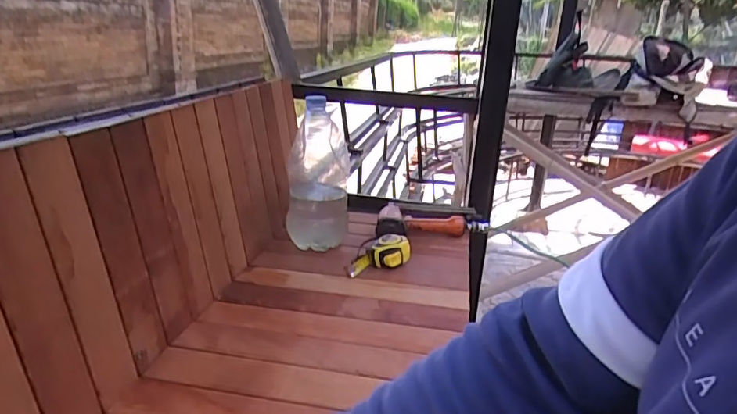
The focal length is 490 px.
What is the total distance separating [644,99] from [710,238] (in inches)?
89.69

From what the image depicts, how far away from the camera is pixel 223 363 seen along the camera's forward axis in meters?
0.668

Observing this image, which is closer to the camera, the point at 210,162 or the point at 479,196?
the point at 210,162

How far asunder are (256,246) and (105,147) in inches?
16.09

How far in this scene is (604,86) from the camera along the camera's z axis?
2361mm

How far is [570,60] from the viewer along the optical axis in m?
2.435

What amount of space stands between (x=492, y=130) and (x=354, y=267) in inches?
23.23

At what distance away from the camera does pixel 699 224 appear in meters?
0.256

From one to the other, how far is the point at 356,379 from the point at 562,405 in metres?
0.369

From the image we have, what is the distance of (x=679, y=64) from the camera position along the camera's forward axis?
2.266 metres

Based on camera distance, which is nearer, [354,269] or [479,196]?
[354,269]

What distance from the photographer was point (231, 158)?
0.918 m

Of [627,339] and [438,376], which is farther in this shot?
[438,376]

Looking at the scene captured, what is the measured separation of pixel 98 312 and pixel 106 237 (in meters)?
0.089

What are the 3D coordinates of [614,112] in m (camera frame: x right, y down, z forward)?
(1.135, -0.435, 2.267)

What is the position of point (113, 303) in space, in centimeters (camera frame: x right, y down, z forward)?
(-31.6, 11.9, 60.8)

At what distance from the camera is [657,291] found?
0.888 feet

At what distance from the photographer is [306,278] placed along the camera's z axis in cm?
89.5

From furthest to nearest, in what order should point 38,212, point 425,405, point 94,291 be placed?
point 94,291
point 38,212
point 425,405

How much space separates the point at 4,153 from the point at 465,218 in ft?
2.840

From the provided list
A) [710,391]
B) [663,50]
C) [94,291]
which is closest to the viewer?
[710,391]

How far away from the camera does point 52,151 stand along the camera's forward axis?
20.57 inches

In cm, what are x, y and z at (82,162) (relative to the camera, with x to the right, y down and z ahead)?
(-32.8, -5.1, 56.4)
